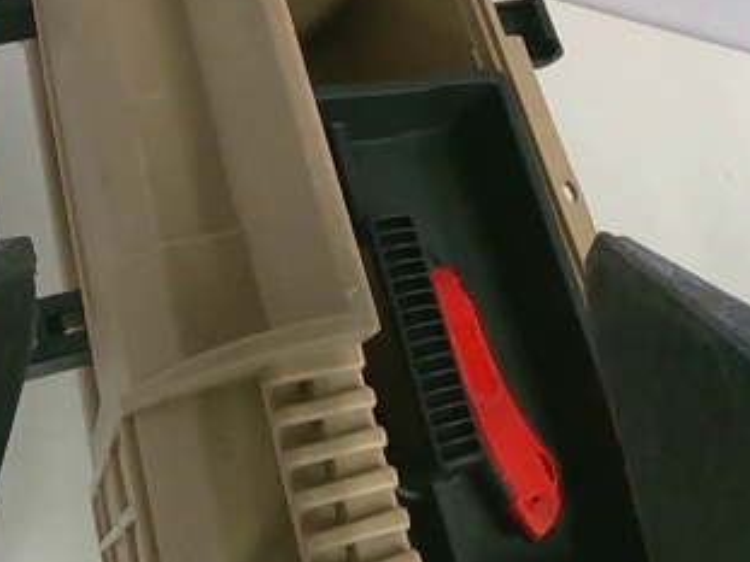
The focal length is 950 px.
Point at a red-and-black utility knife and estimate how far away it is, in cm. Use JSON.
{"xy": [519, 457], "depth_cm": 47.6}
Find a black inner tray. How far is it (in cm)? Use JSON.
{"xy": [435, 150], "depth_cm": 56.0}
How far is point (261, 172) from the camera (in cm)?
15.5
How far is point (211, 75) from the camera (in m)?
0.17
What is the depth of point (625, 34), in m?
0.87
